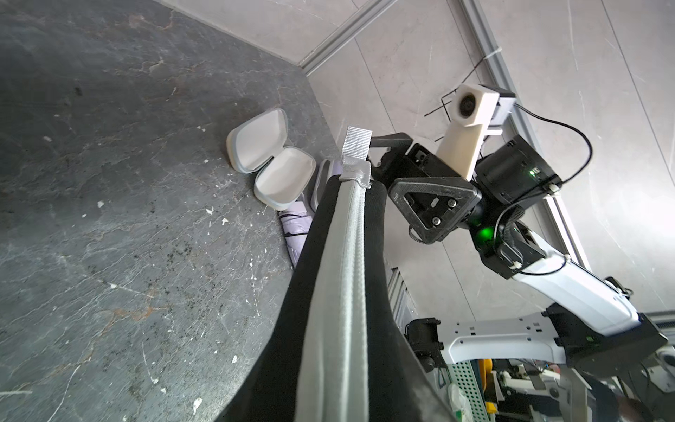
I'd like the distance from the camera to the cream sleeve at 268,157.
Roughly 18.2 in.
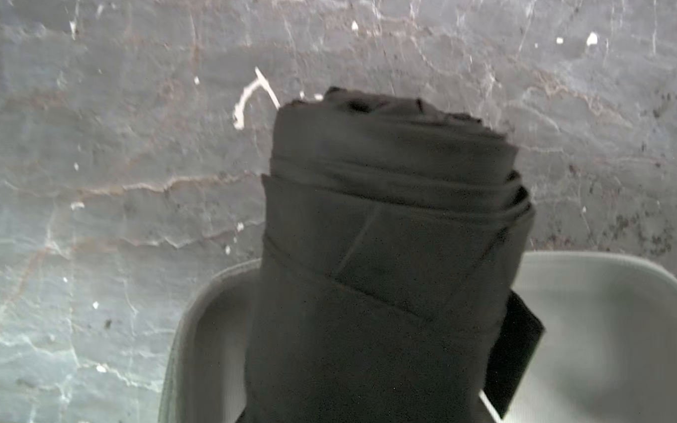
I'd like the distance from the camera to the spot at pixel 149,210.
Roughly 5.4 in.
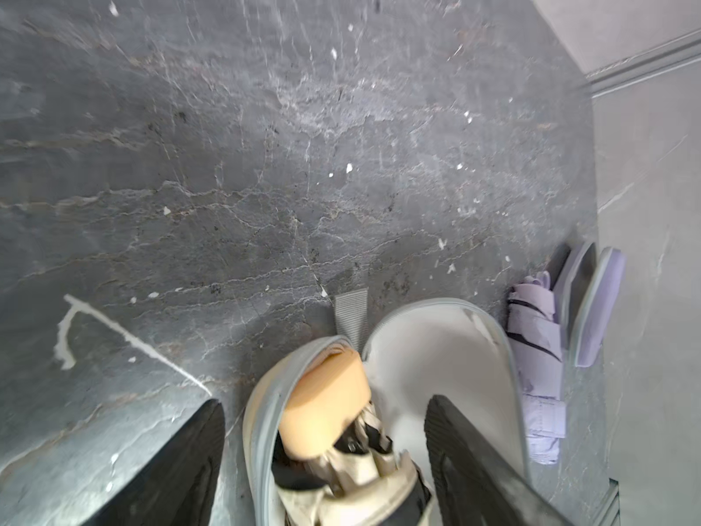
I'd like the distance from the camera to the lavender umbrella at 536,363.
Roughly 12.1 in.
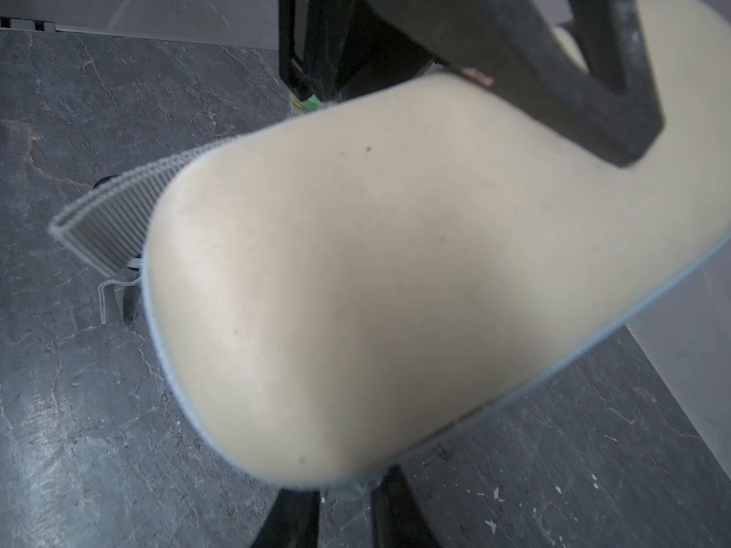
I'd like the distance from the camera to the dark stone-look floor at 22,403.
Roughly 7.6 in.
